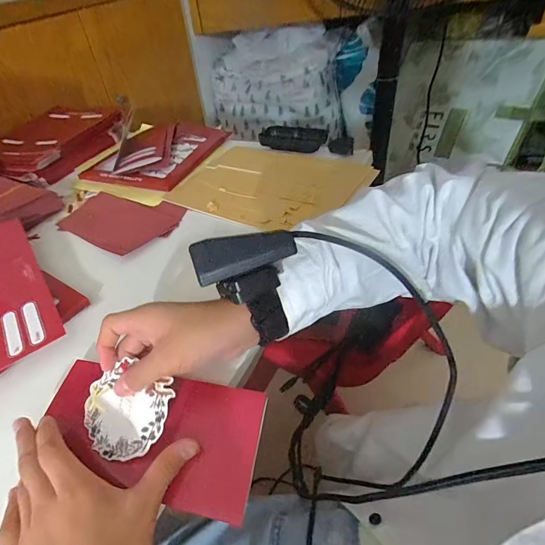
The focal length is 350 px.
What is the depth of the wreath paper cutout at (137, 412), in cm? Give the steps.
Opposite edges: (127, 357), (127, 461)
Physical size: about 7.8 cm
Size in pixels = 461 - 357 = 104 px
Depth = focal length * physical size / size in pixels = 350 * 7.8 / 104 = 26.2 cm
